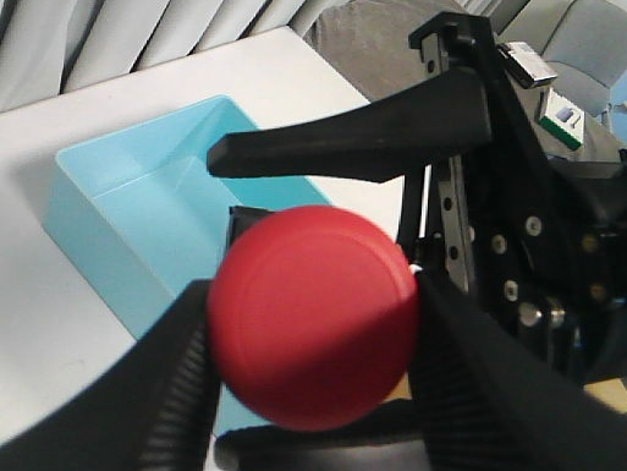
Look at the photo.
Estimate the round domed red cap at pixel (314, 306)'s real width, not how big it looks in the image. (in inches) 1.4 in.
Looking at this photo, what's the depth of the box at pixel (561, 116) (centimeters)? 144.5 cm.
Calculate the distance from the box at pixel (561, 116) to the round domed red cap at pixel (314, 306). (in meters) 1.459 m.
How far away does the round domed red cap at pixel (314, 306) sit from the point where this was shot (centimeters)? 10.0 cm.
